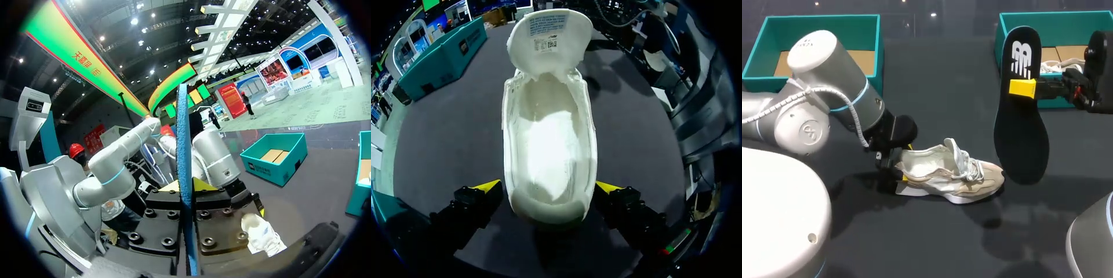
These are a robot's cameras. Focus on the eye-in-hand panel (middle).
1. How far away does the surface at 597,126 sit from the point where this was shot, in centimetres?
21.2 centimetres
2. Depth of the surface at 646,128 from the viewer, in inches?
8.5 inches
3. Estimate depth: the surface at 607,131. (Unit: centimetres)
20.9 centimetres
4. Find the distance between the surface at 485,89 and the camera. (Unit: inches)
9.6 inches
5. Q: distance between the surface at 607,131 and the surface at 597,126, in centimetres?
2.1 centimetres
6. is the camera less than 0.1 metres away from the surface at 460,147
No
